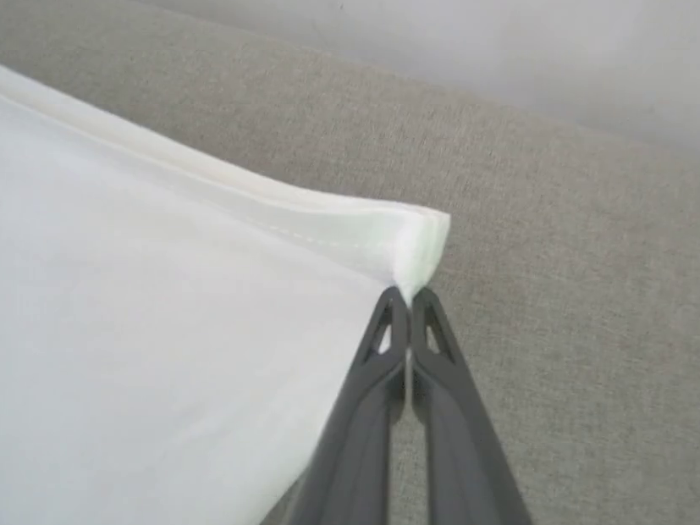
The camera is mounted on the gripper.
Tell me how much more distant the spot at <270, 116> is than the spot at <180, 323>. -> 3.7 cm.
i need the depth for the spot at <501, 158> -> 22.7 cm.
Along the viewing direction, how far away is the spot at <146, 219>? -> 21.6 cm.
